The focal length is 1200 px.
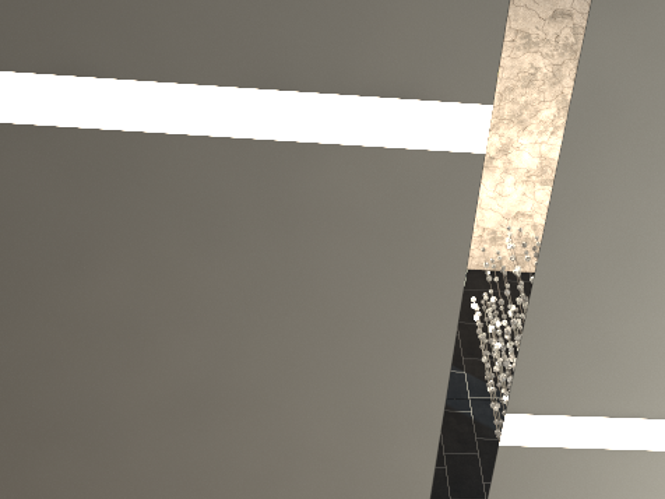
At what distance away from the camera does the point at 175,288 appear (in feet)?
17.4

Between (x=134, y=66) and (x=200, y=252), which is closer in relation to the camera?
(x=134, y=66)

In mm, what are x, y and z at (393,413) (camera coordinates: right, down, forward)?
(282, 751, 5702)

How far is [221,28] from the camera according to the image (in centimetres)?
474

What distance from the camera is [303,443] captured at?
579 centimetres

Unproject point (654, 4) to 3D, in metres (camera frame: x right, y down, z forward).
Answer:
(1.18, -0.86, 4.72)

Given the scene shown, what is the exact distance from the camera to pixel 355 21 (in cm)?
474

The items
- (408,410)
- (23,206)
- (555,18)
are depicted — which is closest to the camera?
(555,18)

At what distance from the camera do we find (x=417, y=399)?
18.6 feet

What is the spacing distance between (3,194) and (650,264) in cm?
268

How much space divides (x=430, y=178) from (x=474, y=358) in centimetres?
92

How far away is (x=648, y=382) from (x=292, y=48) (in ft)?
7.37

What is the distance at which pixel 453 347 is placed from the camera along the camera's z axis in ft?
18.1

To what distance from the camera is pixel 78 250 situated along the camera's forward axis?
17.1ft

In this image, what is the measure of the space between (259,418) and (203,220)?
105 centimetres

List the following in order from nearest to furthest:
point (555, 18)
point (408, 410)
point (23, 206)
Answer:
point (555, 18), point (23, 206), point (408, 410)

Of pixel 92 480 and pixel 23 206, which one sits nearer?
pixel 23 206

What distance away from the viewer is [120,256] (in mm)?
5228

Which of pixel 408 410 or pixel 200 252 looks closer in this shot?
pixel 200 252

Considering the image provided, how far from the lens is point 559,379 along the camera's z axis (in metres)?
5.62

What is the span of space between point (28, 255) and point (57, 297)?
221 mm

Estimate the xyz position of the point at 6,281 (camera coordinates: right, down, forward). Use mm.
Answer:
(-1361, 148, 5282)

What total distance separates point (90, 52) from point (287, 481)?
87.2 inches
